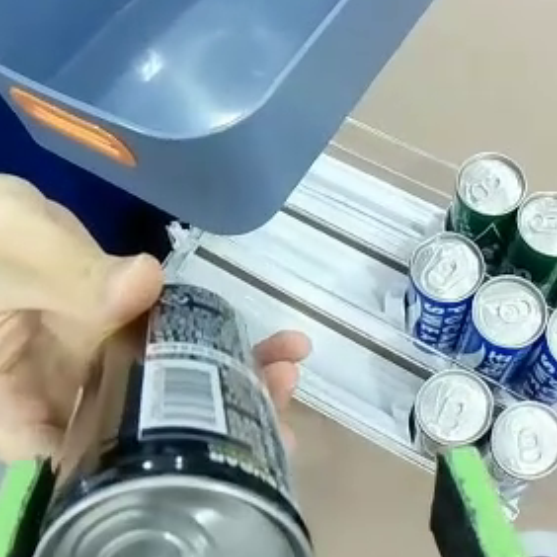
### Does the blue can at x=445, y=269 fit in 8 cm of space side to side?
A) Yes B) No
A)

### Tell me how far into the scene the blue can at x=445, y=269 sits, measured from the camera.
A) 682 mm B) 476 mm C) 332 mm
B)

